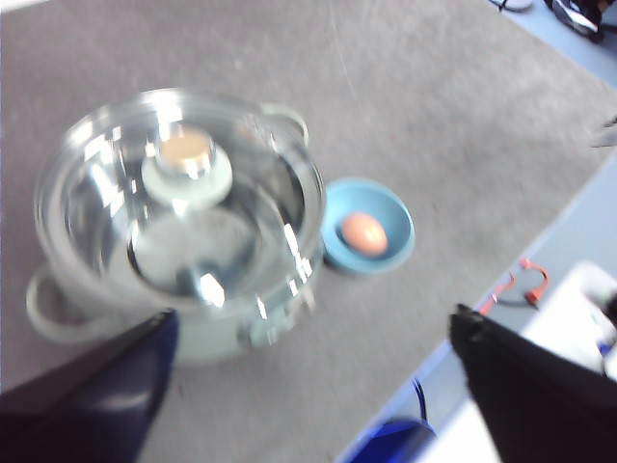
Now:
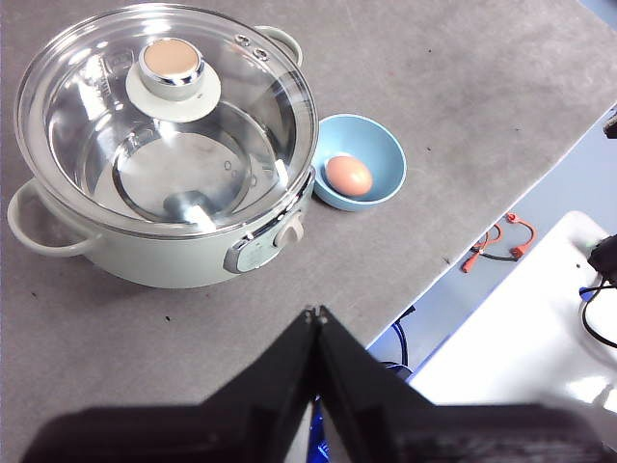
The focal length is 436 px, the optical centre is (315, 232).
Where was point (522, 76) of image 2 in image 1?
[520, 133]
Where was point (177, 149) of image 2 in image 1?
[190, 223]
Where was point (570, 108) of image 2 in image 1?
[571, 161]
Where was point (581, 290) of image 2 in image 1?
[601, 346]
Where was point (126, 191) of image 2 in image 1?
[140, 266]
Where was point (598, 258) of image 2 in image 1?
[614, 312]
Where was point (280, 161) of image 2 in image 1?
[289, 230]
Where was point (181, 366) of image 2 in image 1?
[195, 444]
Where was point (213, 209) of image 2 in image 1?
[224, 279]
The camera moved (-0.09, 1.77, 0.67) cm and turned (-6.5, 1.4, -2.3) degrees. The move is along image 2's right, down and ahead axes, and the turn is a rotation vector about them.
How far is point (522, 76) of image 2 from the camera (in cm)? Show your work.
Match in image 1: (520, 133)
Lens distortion: small
With the camera's turn undone = (520, 133) rotated by (6.5, -1.4, 2.3) degrees = (518, 89)
Shift in y = 89 − 76 = 13 px
Pixels from centre = 89 − 232 = -143 px
Depth = (focal length × move down − pixels from centre × move ahead) / shift = (436 × 1.77 − (-143) × 0.67) / 13 = (771.72 − (-95.81)) / 13 = 867.53 / 13 = 66.7 cm
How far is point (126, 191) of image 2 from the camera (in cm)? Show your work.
Match in image 1: (140, 266)
Lens distortion: small
With the camera's turn undone = (140, 266) rotated by (6.5, -1.4, 2.3) degrees = (128, 209)
Shift in y = 209 − 191 = 18 px
Pixels from centre = 209 − 232 = -23 px
Depth = (focal length × move down − pixels from centre × move ahead) / shift = (436 × 1.77 − (-23) × 0.67) / 18 = (771.72 − (-15.41)) / 18 = 787.13 / 18 = 43.7 cm
